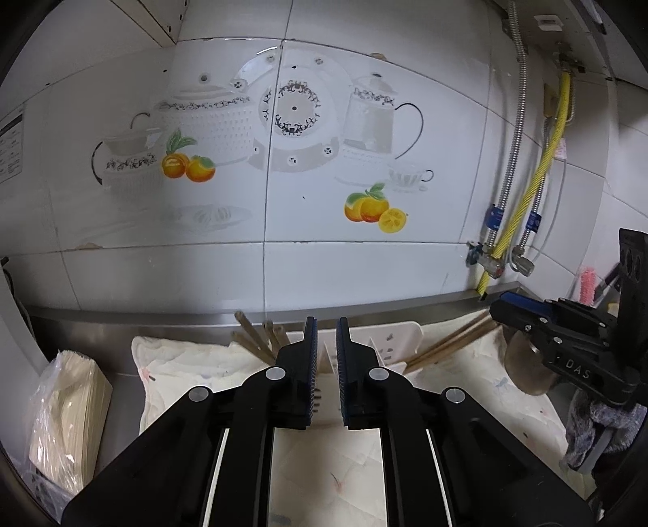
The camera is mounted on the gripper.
Compare the depth of pixel (390, 129) and pixel (400, 258); which is closer to the camera?
pixel (390, 129)
Which of pixel (495, 246) and pixel (201, 398) is at the front, depth-wise?
pixel (201, 398)
So how far away from us is pixel (149, 365) in this picture? In cm, please.
27.8
